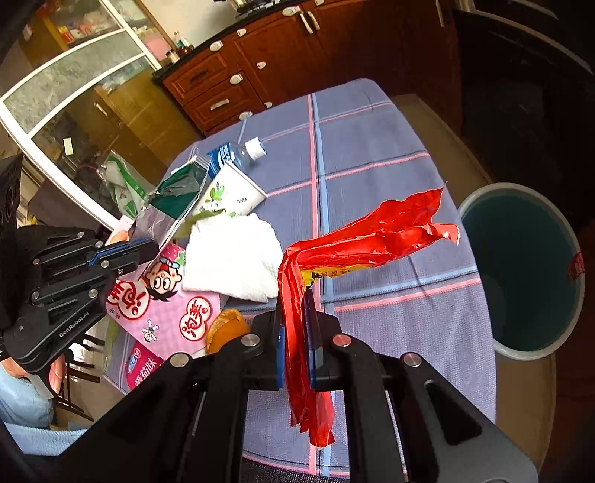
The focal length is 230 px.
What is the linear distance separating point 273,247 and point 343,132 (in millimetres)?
214

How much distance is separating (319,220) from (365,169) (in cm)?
8.9

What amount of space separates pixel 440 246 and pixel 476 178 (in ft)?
2.461

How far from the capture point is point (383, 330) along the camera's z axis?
166 mm

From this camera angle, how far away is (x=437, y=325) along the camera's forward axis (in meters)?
0.147

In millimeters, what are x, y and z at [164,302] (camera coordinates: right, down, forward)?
(-133, 64, 201)

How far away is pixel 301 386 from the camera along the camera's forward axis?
0.306 ft

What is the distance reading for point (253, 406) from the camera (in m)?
0.169

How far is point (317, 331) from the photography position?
8.5 centimetres

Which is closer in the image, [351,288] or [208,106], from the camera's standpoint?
[351,288]

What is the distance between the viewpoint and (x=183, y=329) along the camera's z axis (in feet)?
0.635

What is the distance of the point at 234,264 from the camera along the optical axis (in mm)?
219

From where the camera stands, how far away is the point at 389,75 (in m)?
0.916

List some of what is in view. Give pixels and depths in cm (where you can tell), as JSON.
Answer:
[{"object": "white tissue", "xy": [234, 256], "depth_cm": 22.3}, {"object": "blue checked tablecloth", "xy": [372, 141], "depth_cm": 28.4}, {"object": "paper cup", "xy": [231, 193], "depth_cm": 27.0}, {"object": "crumpled red wrapper", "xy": [372, 238], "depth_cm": 13.3}, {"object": "round bin", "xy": [521, 271]}, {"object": "pink snack packet", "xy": [167, 301], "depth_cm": 20.2}]

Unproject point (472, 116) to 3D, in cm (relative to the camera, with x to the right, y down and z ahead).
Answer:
(63.1, -44.3, 54.1)

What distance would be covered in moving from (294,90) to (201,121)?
0.581 m

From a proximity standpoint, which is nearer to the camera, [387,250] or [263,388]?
[263,388]

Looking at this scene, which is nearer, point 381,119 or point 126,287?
point 126,287
